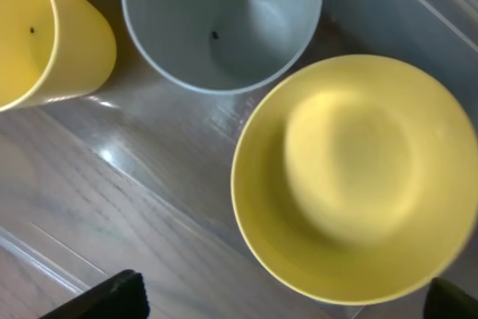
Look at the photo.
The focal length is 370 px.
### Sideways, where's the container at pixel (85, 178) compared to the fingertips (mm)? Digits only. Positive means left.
132

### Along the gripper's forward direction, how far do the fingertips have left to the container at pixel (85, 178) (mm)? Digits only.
149

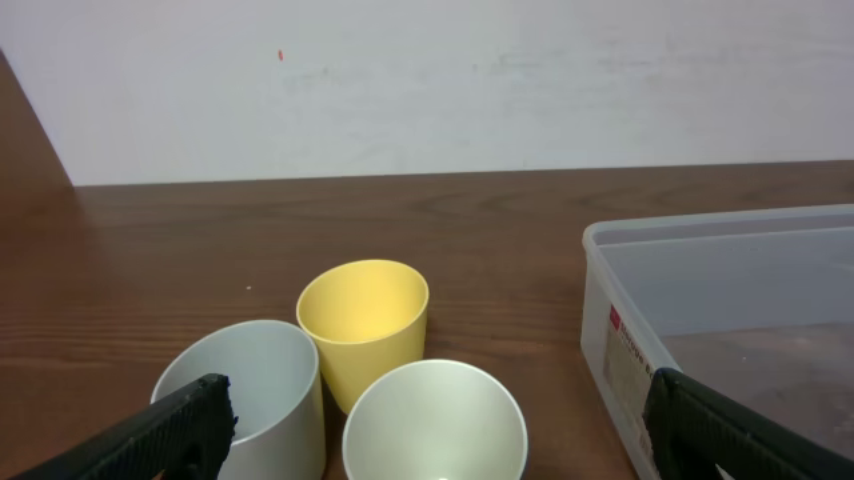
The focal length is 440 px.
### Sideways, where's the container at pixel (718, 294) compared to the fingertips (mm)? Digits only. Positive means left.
-205

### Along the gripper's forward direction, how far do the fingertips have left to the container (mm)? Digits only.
187

